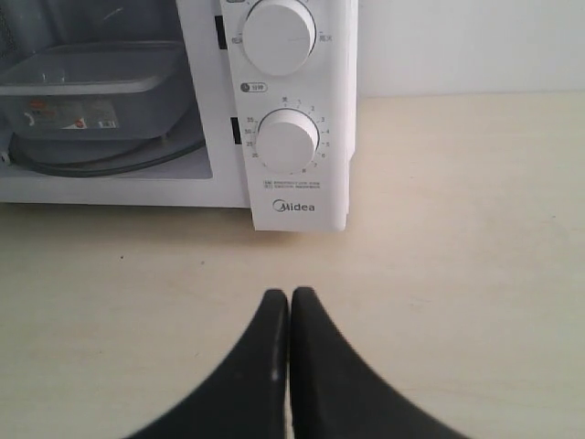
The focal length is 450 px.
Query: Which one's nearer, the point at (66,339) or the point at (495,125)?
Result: point at (66,339)
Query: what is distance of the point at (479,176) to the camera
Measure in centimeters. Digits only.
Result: 47.2
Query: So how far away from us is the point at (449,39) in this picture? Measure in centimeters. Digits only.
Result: 60.7
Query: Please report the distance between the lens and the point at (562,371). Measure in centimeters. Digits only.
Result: 28.6
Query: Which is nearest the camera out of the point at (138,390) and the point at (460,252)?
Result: point at (138,390)
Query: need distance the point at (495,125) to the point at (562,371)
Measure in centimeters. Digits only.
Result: 35.1
